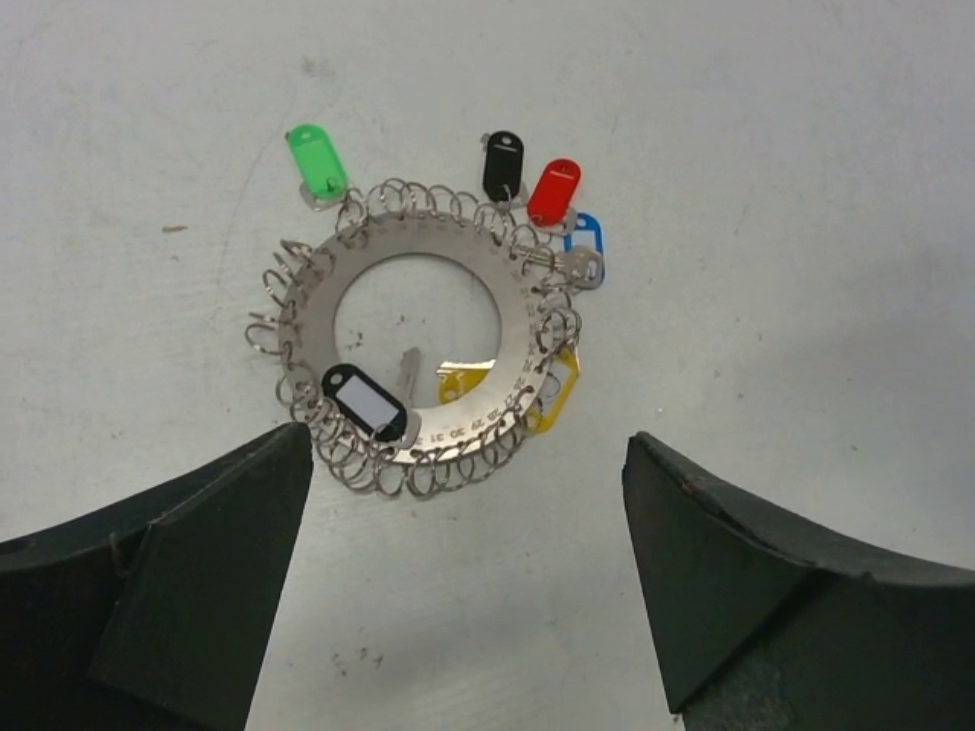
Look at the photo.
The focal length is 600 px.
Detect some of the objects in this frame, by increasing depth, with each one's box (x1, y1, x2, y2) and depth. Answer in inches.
black key tag: [321, 364, 408, 443], 11.4 in
metal key ring: [245, 178, 582, 498], 11.6 in
silver key: [390, 347, 422, 449], 12.1 in
yellow key tag: [437, 349, 580, 434], 12.2 in
green key tag: [286, 125, 349, 210], 12.7 in
red key tag: [527, 158, 582, 228], 13.4 in
silver key: [513, 245, 605, 289], 13.4 in
black key tag: [481, 131, 527, 206], 13.5 in

